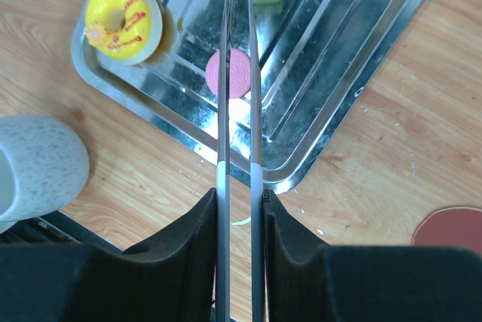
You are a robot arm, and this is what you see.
Query: If a scanner read this picture from top to bottom, which of the off-white mug or the pink biscuit would get scanned last?
A. the off-white mug
B. the pink biscuit
Result: A
Query: Seen from in front of a backlit sign showing this photo, does the pink biscuit appear to the left or right of the off-white mug?
A. left
B. right
Result: B
Query: If a robot that mixes up left and right were told to grab the one on the right in this view, which of the pink biscuit or the off-white mug would it grab?
A. the off-white mug
B. the pink biscuit
Result: A
Query: Scanning this photo from top to bottom, which of the off-white mug or the pink biscuit do you reach last?
A. the pink biscuit
B. the off-white mug
Result: B
